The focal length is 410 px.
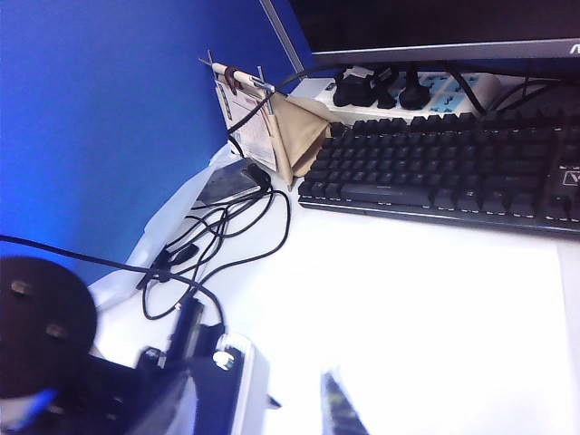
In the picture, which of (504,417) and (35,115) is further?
(35,115)

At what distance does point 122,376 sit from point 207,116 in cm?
53.1

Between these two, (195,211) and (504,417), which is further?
(195,211)

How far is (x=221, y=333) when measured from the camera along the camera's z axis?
0.930ft

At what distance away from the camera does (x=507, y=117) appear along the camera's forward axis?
0.43m

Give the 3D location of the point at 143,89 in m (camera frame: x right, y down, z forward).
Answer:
(-0.224, -0.188, 0.612)

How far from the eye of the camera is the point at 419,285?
40.9cm

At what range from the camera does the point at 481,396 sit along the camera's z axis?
12.62 inches

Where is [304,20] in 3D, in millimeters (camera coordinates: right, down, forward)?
(11, -230, 486)

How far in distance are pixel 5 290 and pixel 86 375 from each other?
7.9 cm

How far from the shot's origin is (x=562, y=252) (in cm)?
36.5

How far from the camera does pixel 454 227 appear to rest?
1.427ft

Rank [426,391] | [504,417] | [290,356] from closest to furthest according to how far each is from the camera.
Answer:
[504,417], [426,391], [290,356]

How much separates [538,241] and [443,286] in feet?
0.31

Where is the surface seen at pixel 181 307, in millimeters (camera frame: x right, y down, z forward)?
(-82, 66, 297)

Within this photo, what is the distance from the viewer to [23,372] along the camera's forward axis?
158 millimetres

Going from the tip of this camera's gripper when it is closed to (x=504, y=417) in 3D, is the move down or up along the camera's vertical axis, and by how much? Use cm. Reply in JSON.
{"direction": "down", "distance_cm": 11.1}

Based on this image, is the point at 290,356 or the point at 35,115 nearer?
the point at 290,356

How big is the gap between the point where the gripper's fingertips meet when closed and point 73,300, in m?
0.13

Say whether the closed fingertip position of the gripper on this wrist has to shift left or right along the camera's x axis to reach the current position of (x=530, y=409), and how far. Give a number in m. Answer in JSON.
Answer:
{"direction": "right", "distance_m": 0.180}

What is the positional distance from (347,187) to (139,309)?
0.34 meters

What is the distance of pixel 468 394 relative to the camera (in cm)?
32.5

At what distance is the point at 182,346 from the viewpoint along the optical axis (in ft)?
0.88

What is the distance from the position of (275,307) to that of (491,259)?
234mm

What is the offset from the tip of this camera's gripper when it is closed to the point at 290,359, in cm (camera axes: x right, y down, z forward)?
(0.4, 10.8, 32.4)

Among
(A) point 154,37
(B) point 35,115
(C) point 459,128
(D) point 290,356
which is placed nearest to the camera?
(D) point 290,356

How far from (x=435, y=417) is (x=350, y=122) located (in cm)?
41.5
